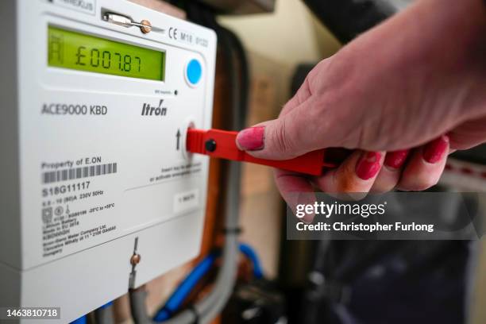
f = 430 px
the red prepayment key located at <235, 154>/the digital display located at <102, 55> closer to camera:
The digital display
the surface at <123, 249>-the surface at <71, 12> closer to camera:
The surface at <71, 12>
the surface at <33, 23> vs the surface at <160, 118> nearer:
The surface at <33, 23>
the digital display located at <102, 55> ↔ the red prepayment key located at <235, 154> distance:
0.071 m
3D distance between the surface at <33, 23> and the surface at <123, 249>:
0.099 m
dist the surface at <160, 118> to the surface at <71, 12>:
0.058 m
